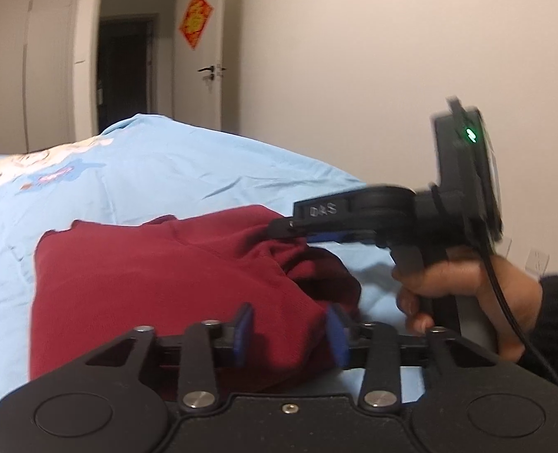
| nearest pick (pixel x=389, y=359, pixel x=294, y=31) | pixel x=389, y=359 |
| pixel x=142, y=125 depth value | 1.19m |
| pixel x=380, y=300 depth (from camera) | 0.27m |
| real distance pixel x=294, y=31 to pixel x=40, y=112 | 2.17m |
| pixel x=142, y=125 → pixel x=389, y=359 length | 1.36m |
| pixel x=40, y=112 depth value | 1.93m |
